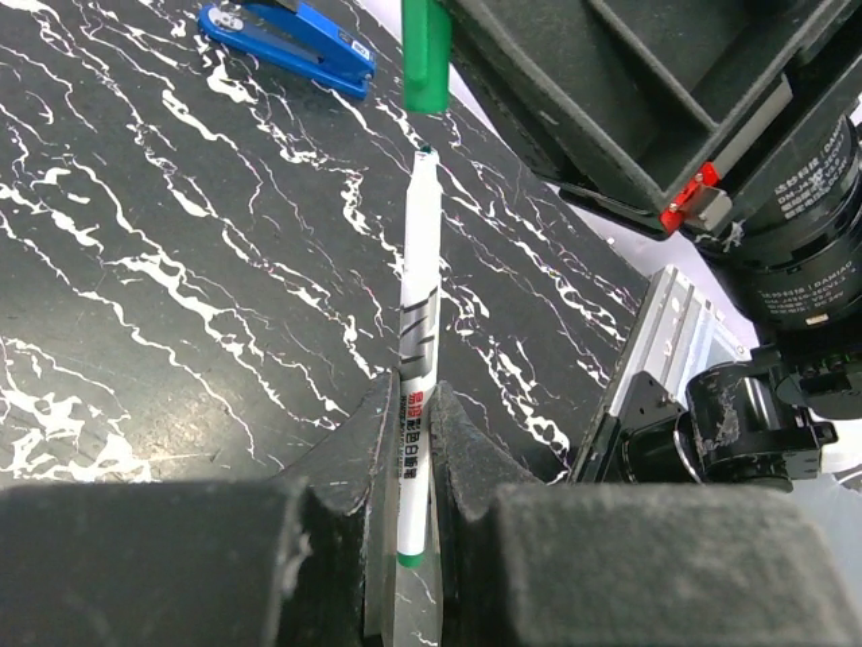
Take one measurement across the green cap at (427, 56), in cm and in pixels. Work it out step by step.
Real size: about 1.0 cm
Edges: (404, 56), (449, 56)
Apparent size = 449 - 404 = 45 px
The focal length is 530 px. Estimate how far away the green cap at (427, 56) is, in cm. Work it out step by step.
Depth = focal length * real size / apparent size = 530 * 1.0 / 45 = 11.8 cm
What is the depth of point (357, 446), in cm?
9.5
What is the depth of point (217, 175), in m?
0.379
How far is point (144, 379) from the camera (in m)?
0.292
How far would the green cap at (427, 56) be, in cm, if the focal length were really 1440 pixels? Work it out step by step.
Depth = focal length * real size / apparent size = 1440 * 1.0 / 45 = 32.0 cm
